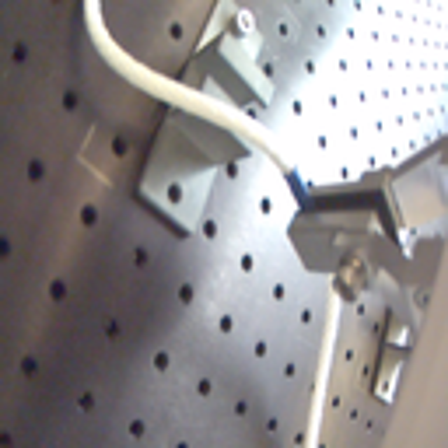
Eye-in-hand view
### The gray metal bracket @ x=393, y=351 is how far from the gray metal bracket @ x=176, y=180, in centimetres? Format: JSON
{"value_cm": 19.1}

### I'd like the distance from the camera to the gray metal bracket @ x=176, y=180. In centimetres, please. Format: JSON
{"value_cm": 15.1}

